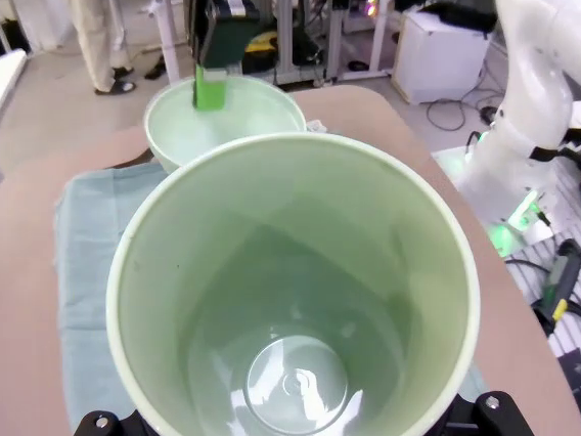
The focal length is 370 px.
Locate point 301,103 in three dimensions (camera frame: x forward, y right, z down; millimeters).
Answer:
(521, 16, -166)

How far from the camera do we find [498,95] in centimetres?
220.8

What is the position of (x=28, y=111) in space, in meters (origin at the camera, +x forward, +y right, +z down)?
(2.147, -1.902, -0.802)

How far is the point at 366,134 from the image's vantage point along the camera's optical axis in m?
0.482

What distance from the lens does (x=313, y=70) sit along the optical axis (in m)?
2.016

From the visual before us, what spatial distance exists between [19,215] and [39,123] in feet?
7.265

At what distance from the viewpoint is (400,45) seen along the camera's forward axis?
6.267 ft

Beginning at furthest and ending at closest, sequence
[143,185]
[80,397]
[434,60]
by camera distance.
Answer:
[434,60] → [143,185] → [80,397]

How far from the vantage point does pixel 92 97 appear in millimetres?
2161

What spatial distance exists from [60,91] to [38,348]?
8.724ft

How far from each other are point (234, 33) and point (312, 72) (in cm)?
195.8

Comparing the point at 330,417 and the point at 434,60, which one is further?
the point at 434,60

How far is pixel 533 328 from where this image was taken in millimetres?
317

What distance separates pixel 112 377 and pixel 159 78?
2363 millimetres

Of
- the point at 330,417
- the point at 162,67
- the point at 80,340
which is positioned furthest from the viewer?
the point at 162,67

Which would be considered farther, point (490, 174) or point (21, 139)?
point (21, 139)

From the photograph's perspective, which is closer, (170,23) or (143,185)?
(143,185)

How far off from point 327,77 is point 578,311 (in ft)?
6.110

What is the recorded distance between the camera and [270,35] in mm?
1939

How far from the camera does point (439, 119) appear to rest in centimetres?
198.9

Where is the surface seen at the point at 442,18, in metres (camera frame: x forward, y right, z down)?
(1.662, 0.813, -1.059)

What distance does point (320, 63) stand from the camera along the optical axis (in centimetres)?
202.5

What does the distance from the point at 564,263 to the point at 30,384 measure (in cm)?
73.2
